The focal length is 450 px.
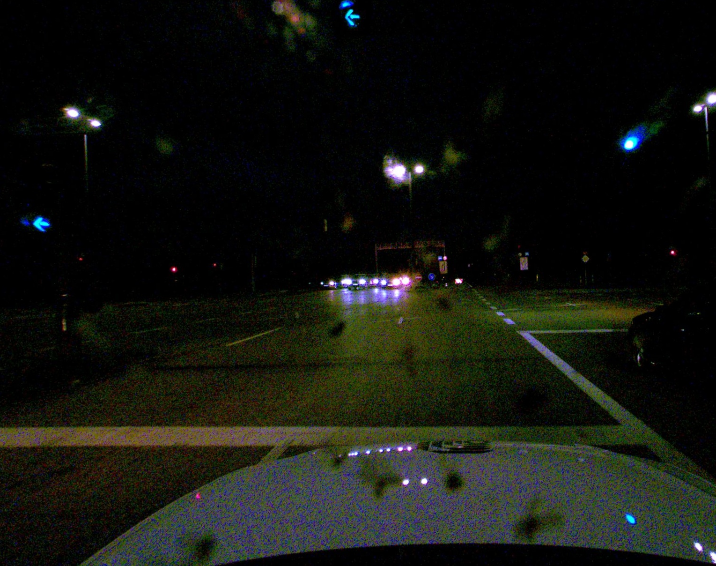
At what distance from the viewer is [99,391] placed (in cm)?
714

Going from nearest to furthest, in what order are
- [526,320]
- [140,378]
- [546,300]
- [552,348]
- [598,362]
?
1. [598,362]
2. [140,378]
3. [552,348]
4. [526,320]
5. [546,300]

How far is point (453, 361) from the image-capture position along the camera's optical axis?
7788 mm

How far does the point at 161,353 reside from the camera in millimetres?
9931

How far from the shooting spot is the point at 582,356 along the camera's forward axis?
24.8 feet

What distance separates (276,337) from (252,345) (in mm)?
1329

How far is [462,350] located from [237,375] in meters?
4.05

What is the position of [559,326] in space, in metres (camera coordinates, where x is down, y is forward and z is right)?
(1.22, 11.97, 5.62)

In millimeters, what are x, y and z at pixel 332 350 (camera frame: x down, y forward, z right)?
(1370, 9651, -486)

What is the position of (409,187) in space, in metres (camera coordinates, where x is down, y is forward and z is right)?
(-8.79, 41.88, 4.87)

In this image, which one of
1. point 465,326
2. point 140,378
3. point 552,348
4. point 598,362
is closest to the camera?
point 598,362

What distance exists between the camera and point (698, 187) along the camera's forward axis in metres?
47.2

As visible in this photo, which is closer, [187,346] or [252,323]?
[187,346]

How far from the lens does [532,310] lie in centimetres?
1732

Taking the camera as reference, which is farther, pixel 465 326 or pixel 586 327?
pixel 465 326

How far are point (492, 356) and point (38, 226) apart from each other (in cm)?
772

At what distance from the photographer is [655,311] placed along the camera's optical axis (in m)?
5.46

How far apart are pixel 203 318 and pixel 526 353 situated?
14.8m

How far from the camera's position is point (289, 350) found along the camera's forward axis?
32.5 feet

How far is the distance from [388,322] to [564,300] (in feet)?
39.2

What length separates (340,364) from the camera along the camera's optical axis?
8.12 metres

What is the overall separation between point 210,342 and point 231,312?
36.1ft

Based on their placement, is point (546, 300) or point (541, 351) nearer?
point (541, 351)
